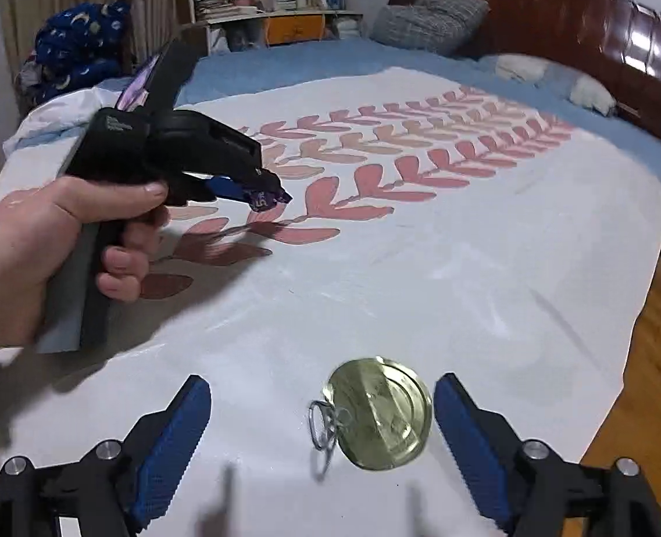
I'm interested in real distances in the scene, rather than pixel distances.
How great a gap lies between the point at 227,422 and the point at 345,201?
24.8 cm

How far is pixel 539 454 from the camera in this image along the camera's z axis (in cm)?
6.6

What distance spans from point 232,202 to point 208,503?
0.286 meters

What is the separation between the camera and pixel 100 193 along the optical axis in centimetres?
15.3

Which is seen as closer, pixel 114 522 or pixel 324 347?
pixel 114 522

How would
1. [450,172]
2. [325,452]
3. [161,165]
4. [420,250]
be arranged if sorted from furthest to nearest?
[450,172]
[420,250]
[161,165]
[325,452]

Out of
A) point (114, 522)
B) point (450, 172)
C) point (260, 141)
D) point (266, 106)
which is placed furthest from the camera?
point (266, 106)

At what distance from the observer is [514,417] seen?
0.172 metres

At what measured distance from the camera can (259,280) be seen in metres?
0.250

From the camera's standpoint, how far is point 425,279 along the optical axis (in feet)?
0.843

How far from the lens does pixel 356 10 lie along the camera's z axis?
6.654 feet

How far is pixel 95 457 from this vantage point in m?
0.062

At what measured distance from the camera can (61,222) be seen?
0.452ft

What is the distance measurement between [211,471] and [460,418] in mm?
117

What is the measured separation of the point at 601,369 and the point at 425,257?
0.167m

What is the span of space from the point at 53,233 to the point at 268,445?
0.148 meters

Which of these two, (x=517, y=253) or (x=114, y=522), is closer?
(x=114, y=522)

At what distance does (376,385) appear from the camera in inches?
7.10

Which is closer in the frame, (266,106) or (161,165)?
(161,165)

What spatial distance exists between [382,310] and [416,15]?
169.5 centimetres

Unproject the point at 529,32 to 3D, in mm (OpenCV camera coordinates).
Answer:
(913, -1093, 1186)

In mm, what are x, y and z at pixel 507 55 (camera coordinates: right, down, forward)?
(766, -929, 1206)

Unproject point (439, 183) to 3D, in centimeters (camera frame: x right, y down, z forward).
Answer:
(12.6, -9.9, 39.5)
